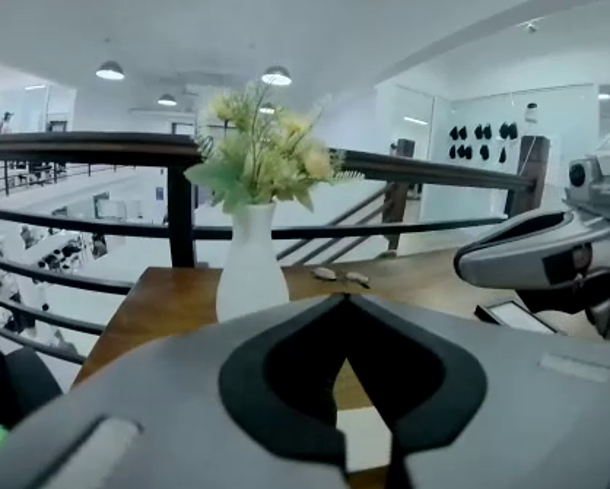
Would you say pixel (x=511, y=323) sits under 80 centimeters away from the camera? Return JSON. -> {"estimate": true}
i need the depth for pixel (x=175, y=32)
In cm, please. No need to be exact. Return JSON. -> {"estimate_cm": 254}
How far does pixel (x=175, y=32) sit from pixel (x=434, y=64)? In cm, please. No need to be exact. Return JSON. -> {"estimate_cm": 462}
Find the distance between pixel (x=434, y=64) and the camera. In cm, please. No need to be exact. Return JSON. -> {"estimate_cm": 236}
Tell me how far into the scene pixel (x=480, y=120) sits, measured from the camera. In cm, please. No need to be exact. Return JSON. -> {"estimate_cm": 252}
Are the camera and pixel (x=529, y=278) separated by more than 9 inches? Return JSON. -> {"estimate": false}
